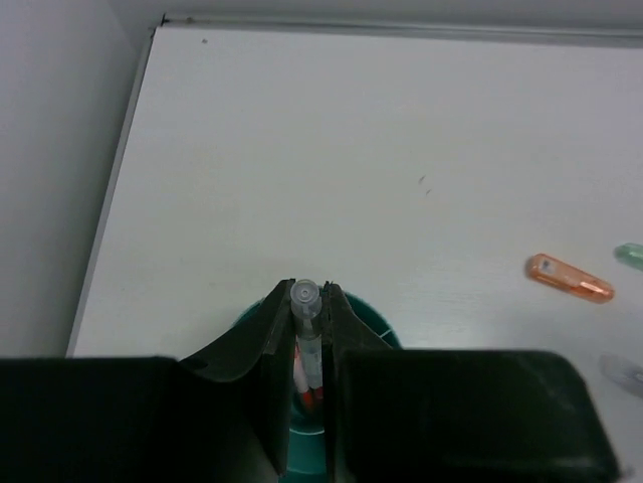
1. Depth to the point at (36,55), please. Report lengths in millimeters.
430
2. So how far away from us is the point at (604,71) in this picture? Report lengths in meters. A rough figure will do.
0.51
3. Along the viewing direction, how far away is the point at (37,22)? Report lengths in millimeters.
430
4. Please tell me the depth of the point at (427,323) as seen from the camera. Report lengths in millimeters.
395
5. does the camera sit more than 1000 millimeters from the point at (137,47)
nope
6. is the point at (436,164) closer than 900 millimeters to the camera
yep
